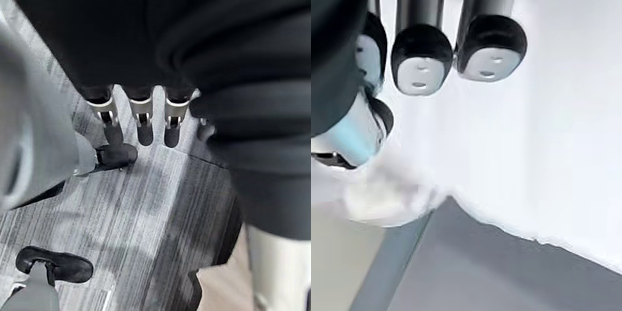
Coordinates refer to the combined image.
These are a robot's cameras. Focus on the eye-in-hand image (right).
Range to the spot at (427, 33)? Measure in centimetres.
11.0 cm
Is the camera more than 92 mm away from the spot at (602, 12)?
Yes
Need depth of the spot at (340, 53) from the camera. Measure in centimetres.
6.0 cm
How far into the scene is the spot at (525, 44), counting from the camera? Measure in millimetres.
113 mm
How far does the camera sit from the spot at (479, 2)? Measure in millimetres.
108 mm
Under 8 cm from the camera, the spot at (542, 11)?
No
